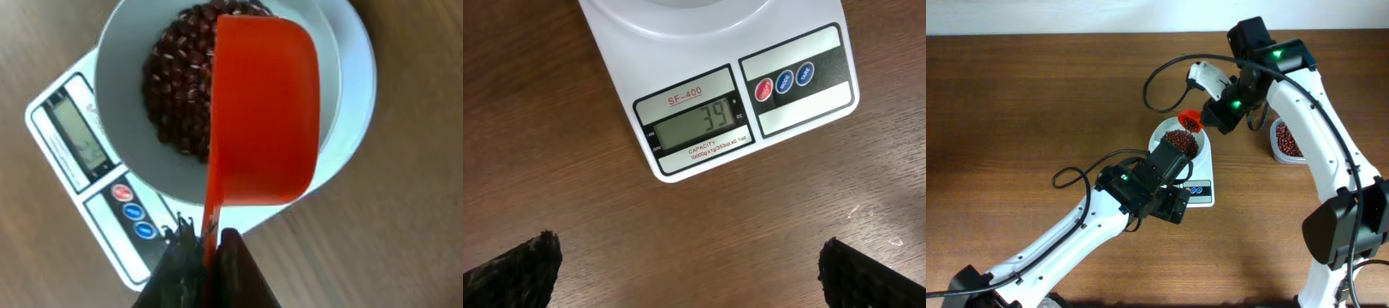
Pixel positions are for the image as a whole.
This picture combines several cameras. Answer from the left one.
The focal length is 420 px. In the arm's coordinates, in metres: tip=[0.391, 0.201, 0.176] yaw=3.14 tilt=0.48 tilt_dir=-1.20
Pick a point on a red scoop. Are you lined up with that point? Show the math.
Red scoop: at (264, 110)
Where the gripper would land: (267, 152)
Offset right in the picture ≈ 0.011 m
Offset up in the picture ≈ 0.031 m
Picture right, in the arm's axes = (cos(yaw), sin(yaw)) = (cos(3.14), sin(3.14)) = (-1.000, 0.002)
Picture up, in the arm's axes = (-sin(yaw), cos(yaw)) = (-0.002, -1.000)
Move = offset right × picture right + offset up × picture up = 0.011 × (-1.000, 0.002) + 0.031 × (-0.002, -1.000) = (-0.011, -0.031) m
Goal = tip + move = (0.391, 0.201) + (-0.011, -0.031) = (0.380, 0.170) m
Distance to move = √((-0.011)² + (-0.031)²) = 0.033 m
Lined up (within 0.02 m)? 0.033 ≥ 0.02, so no
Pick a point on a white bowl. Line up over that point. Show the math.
White bowl: at (121, 46)
Where the gripper would land: (267, 152)
Offset right in the picture ≈ -0.072 m
Offset up in the picture ≈ 0.063 m
Picture right, in the arm's axes = (cos(yaw), sin(yaw)) = (cos(3.14), sin(3.14)) = (-1.000, 0.002)
Picture up, in the arm's axes = (-sin(yaw), cos(yaw)) = (-0.002, -1.000)
Move = offset right × picture right + offset up × picture up = -0.072 × (-1.000, 0.002) + 0.063 × (-0.002, -1.000) = (0.072, -0.063) m
Goal = tip + move = (0.391, 0.201) + (0.072, -0.063) = (0.463, 0.138) m
Distance to move = √(0.072² + (-0.063)²) = 0.096 m
Already lined up (within 0.02 m)? 0.096 ≥ 0.02, so no
